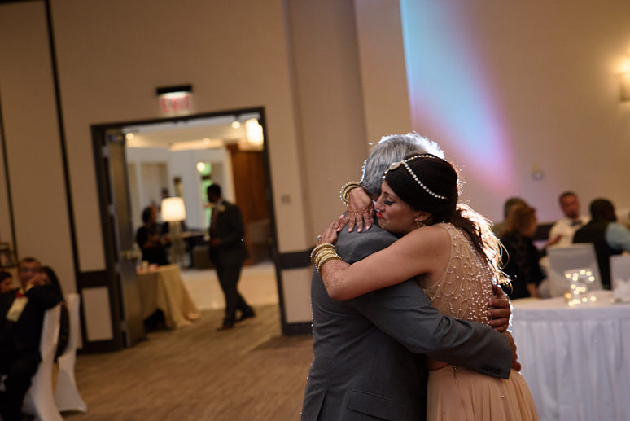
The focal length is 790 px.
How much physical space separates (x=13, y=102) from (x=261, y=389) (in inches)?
182

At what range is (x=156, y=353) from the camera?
826 centimetres

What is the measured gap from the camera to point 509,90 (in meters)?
8.75

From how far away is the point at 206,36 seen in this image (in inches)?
336

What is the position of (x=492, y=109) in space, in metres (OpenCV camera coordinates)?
(1.94, -1.10, 8.77)

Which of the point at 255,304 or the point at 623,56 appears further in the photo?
the point at 255,304

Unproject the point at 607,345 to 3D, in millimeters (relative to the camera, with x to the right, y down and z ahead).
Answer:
(1612, 746, 4403)

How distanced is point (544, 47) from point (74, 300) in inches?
222

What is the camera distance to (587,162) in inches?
339

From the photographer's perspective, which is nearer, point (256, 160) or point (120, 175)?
point (120, 175)

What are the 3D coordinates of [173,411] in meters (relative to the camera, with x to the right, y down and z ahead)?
(-1.04, 1.49, 5.79)

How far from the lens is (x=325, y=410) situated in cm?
193

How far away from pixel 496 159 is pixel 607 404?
15.2ft

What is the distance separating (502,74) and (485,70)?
188 mm

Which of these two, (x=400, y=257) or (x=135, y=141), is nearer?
(x=400, y=257)

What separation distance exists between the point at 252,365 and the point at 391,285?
5555mm

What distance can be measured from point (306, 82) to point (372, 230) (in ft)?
23.1

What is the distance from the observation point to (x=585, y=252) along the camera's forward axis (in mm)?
5313

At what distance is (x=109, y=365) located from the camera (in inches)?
310

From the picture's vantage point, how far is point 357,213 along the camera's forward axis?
1995 millimetres

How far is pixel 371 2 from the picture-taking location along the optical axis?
8.48m

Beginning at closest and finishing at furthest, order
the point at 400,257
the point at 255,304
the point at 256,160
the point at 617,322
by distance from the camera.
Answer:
the point at 400,257 < the point at 617,322 < the point at 255,304 < the point at 256,160

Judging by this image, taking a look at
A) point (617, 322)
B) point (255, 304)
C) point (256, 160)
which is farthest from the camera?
point (256, 160)
